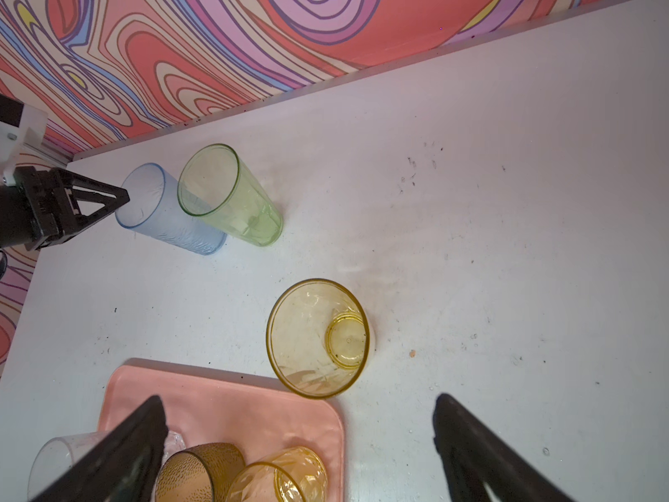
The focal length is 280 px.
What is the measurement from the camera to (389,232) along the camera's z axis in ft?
1.219

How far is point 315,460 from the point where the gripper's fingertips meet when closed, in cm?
26.4

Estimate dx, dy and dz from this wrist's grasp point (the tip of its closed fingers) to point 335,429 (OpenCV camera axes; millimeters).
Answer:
(14, 137, 226)

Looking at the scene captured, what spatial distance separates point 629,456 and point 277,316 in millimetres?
308

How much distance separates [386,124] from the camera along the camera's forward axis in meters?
0.418

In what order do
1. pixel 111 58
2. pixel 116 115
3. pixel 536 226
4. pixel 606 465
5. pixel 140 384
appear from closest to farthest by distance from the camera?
1. pixel 606 465
2. pixel 536 226
3. pixel 140 384
4. pixel 111 58
5. pixel 116 115

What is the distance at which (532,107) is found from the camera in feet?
1.222

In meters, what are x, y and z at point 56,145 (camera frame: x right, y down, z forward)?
(-0.711, -0.254, 0.623)

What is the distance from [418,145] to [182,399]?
46.2 centimetres

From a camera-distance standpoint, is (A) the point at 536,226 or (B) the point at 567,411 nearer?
(B) the point at 567,411

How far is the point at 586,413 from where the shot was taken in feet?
0.927

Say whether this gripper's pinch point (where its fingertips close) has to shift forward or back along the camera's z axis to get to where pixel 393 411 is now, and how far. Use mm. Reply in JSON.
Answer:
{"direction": "forward", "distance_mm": 222}

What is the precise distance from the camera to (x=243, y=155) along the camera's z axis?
1.551 feet

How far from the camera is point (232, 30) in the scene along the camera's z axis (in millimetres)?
414

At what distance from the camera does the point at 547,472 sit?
0.276 meters

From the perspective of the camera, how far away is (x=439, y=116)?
0.400 meters

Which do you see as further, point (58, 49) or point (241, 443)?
point (58, 49)

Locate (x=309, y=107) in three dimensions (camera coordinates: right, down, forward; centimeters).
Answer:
(-4.6, -22.3, 46.4)

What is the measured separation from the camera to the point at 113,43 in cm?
41.8

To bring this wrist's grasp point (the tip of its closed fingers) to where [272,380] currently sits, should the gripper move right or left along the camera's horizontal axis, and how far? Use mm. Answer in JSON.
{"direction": "left", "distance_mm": 67}

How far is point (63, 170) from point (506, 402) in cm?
50.1

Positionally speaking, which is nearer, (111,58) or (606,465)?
(606,465)

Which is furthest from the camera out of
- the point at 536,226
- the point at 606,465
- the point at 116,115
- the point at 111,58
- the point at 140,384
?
the point at 116,115

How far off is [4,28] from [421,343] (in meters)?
0.764

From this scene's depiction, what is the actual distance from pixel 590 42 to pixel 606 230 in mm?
222

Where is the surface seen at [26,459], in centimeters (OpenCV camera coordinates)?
(-53.3, 34.0, 41.4)

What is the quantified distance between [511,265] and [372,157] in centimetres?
20.7
